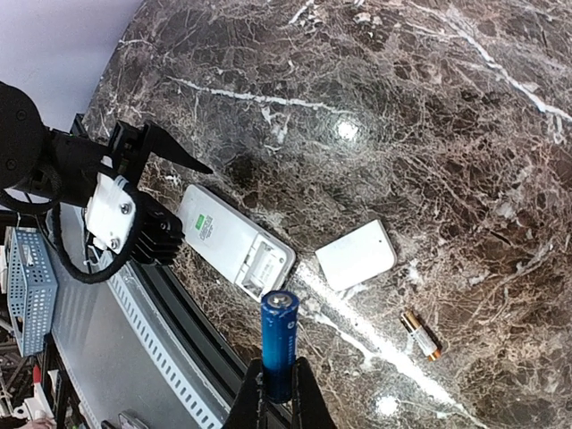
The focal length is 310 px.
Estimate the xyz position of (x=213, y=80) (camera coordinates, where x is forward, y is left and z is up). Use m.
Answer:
(0.324, 0.074, 0.154)

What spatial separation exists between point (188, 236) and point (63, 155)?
0.482 ft

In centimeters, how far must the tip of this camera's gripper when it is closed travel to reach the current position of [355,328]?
14.4

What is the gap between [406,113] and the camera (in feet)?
0.690

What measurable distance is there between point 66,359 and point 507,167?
826 mm

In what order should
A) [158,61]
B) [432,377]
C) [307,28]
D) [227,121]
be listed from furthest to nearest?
[158,61]
[227,121]
[307,28]
[432,377]

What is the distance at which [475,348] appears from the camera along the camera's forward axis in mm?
170

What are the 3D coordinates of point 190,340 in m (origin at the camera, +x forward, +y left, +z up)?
(0.313, 0.097, -0.140)

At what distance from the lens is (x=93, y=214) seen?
0.676 feet

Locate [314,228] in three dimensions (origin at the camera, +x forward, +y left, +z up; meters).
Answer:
(0.246, -0.030, -0.011)

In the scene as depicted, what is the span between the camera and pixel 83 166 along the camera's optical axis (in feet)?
0.659

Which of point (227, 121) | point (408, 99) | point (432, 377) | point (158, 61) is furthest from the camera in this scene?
point (158, 61)

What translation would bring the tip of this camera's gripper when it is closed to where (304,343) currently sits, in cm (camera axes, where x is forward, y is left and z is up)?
(14.9, -2.2, -5.6)

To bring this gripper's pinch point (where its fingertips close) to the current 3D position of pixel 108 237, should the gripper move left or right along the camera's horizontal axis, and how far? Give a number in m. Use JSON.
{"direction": "left", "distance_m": 0.115}

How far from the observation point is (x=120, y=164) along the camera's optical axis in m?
0.215

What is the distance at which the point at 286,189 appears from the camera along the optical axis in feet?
0.861

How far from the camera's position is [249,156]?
0.939ft

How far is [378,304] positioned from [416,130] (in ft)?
0.435

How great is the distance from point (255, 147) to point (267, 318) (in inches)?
8.92

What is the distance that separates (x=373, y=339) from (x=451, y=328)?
0.198 ft

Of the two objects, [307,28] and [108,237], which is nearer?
[108,237]

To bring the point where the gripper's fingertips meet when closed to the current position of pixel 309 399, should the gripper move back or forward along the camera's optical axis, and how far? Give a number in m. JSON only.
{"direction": "back", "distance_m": 0.026}

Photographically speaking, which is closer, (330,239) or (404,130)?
(404,130)

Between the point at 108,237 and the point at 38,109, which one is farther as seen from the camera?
the point at 38,109

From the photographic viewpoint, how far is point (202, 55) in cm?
34.0

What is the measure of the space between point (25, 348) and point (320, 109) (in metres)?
0.853

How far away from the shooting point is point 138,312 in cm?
36.7
